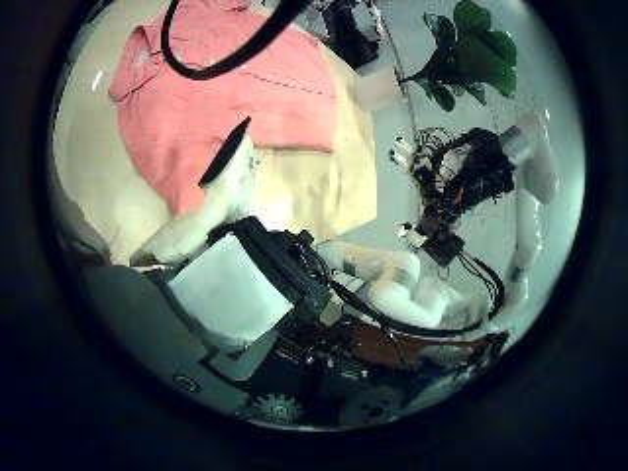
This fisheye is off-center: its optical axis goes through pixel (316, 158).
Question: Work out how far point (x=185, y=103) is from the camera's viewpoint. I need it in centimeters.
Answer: 20.8 cm.

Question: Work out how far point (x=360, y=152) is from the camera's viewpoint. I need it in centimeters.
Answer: That's 63.4 cm.

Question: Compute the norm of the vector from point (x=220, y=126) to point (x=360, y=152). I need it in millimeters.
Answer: roughly 535 mm

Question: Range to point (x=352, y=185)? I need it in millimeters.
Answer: Depth: 567 mm.

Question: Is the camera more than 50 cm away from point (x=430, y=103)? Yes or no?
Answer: yes

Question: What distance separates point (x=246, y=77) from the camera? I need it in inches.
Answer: Its depth is about 11.7 in.

